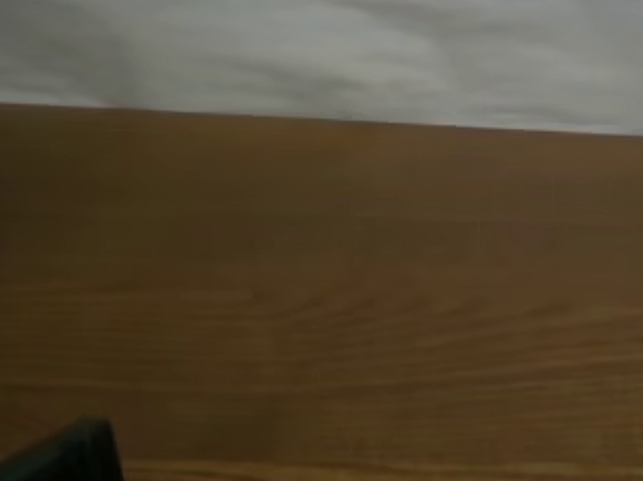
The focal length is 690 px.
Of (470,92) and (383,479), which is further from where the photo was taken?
(470,92)

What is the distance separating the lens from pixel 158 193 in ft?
1.744

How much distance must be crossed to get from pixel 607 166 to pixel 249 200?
298 millimetres

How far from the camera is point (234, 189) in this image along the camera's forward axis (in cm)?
53.2

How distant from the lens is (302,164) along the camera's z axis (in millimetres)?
565

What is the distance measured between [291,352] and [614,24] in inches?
16.08

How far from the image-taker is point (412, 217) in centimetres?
49.0

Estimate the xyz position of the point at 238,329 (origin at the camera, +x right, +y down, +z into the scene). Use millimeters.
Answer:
(-43, 49, 395)

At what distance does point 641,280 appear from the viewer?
0.415 meters

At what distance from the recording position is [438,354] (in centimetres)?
36.8

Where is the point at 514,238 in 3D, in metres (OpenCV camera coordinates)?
(0.134, -0.001, 0.463)

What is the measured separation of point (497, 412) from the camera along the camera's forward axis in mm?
331

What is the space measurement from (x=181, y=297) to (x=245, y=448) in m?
0.124

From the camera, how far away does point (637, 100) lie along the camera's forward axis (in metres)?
0.591

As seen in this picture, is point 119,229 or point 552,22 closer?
point 119,229

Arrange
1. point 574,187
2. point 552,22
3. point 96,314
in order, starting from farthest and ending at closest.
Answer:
point 552,22 > point 574,187 > point 96,314

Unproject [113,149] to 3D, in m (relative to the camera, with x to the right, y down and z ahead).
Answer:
(-0.165, -0.075, 0.595)

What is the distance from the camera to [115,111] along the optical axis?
668 mm

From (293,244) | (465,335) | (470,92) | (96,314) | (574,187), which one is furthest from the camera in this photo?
(470,92)

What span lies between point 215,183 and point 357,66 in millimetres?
175

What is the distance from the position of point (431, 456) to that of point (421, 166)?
0.976 feet

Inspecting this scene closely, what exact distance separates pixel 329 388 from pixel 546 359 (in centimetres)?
11.6

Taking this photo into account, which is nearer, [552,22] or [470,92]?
[552,22]
